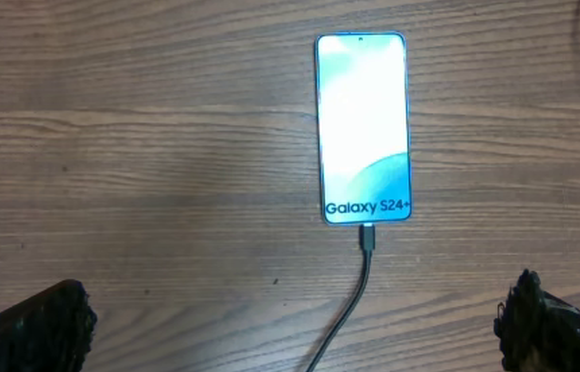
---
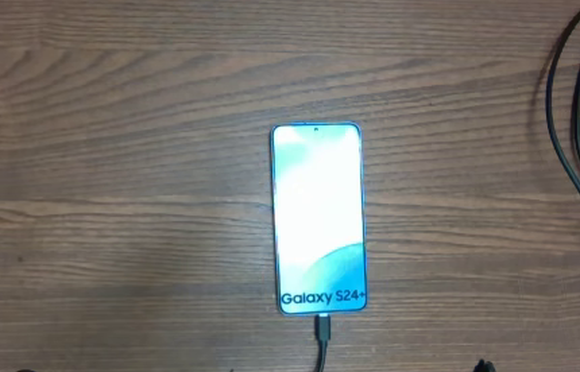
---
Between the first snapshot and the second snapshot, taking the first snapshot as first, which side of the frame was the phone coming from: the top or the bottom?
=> The top
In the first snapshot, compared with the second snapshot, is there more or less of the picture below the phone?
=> More
